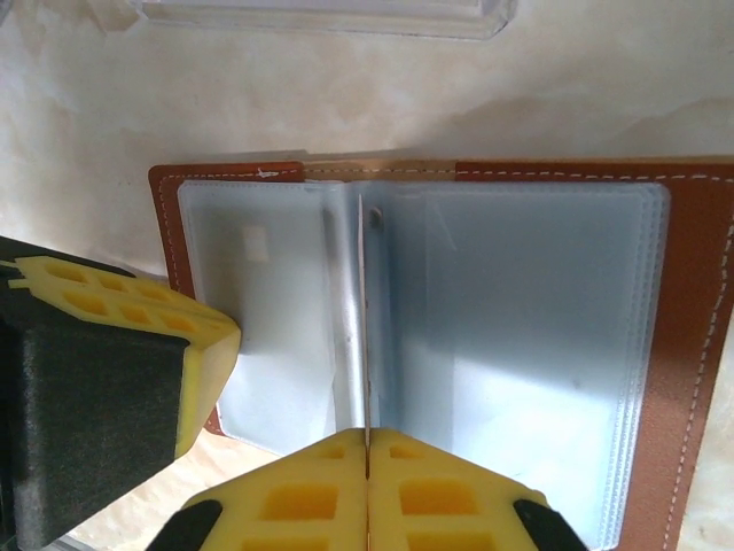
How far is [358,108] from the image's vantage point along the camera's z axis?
0.386 feet

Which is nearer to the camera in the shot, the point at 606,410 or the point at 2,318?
the point at 2,318

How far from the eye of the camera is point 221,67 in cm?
12.9

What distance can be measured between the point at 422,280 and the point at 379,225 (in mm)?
18

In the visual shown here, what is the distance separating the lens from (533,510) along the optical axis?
0.06m

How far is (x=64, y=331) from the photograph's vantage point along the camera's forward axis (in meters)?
0.09

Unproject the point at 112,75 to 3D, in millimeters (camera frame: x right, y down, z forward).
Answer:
(-82, -66, 144)

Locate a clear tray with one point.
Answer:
(332,14)

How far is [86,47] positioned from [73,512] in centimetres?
13.7

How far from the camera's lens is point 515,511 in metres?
0.06

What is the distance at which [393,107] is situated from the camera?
114mm

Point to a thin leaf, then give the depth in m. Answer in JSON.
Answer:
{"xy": [366, 299], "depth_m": 0.123}

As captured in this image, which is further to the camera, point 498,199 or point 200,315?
point 200,315

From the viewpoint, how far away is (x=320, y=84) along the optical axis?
119 millimetres

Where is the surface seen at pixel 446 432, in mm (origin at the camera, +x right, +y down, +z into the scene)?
(22, 43, 126)

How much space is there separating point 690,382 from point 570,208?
0.05m

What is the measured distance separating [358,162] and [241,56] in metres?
0.04

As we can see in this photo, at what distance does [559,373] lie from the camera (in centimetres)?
11.0

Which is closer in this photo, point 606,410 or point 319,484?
point 319,484
